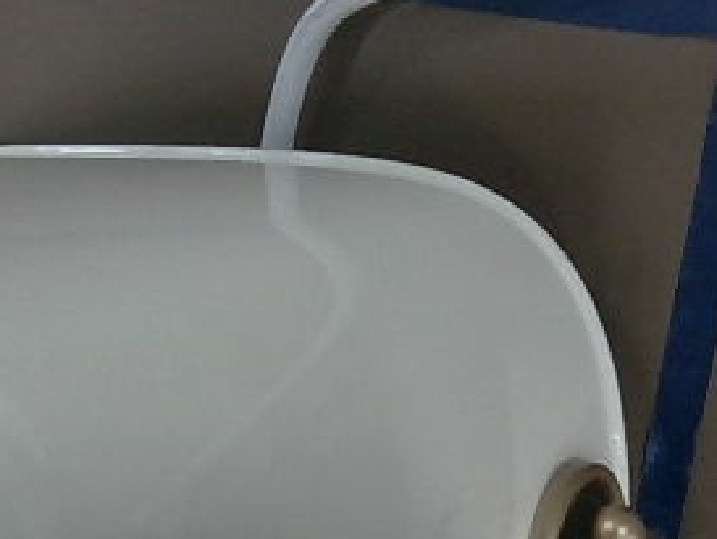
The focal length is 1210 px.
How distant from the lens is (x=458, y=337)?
0.188m

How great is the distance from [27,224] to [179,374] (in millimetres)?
36

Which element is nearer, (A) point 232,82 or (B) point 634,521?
(B) point 634,521

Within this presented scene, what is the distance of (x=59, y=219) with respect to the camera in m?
0.173

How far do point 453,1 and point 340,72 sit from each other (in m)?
0.031

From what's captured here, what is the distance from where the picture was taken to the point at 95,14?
30.4 centimetres

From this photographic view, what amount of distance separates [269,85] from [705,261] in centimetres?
10.8

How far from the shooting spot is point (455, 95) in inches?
9.98

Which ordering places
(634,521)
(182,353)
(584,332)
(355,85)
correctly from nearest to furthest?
(182,353) → (634,521) → (584,332) → (355,85)

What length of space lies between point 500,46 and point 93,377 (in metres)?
0.132

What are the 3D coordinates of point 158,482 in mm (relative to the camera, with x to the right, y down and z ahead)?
(-22, 24, 140)

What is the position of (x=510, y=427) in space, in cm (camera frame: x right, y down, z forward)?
(2.4, 2.5, 19.1)

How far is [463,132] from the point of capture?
0.833ft

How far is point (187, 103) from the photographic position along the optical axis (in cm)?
29.2

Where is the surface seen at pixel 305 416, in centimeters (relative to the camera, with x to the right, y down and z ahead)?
(-0.7, 1.9, 15.8)

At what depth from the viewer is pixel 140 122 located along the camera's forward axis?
0.301 m

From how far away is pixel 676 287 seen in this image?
0.765 feet

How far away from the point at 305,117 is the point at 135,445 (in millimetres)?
145

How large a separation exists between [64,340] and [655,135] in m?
0.130

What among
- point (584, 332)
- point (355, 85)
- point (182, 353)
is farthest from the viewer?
point (355, 85)

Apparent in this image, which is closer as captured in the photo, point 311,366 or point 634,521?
point 311,366

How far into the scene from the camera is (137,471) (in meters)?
0.139
